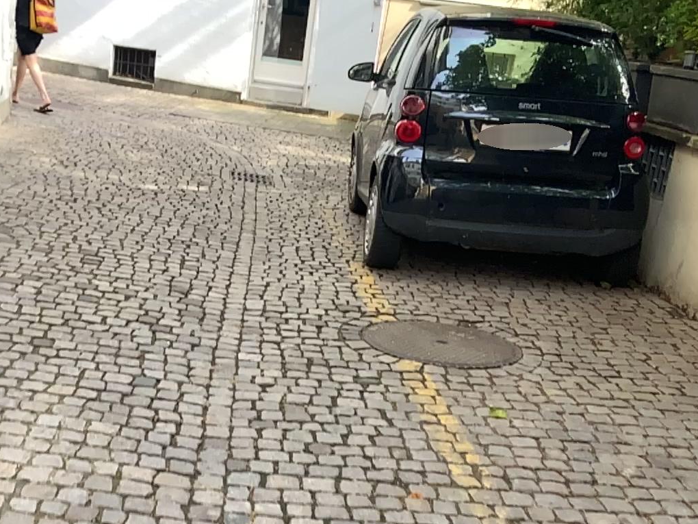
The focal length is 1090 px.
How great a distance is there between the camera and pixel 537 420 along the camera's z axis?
4.19m

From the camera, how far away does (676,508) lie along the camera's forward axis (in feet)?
11.5

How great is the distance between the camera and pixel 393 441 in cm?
381

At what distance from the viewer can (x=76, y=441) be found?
3.41 meters

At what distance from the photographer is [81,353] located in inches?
167

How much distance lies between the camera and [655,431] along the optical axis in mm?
4219

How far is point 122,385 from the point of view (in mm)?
3982
